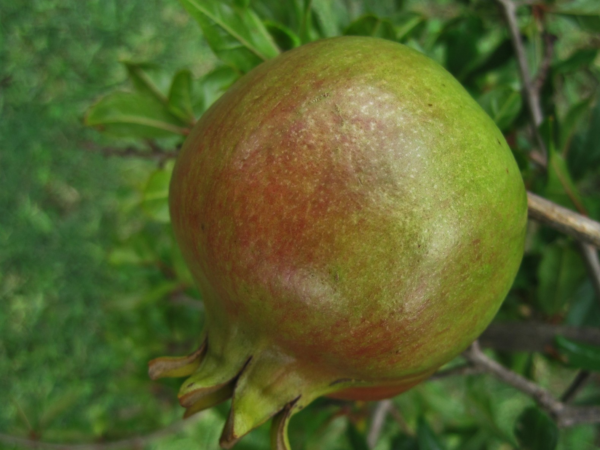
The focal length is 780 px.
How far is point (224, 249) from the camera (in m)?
0.160
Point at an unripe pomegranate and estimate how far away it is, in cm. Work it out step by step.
Location: (339, 232)
Opposite edges: (222, 446), (433, 63)
Size in pixels = sqrt((433 - 222)**2 + (446 - 63)**2) = 437 px
True size ~ 9.0 cm
Distance from the camera = focal length * true size / size in pixels = 780 * 9.0 / 437 = 16.1 cm
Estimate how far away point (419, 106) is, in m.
0.161
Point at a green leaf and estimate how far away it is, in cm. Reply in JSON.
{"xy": [226, 23], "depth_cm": 19.9}
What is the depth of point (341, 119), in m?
0.158
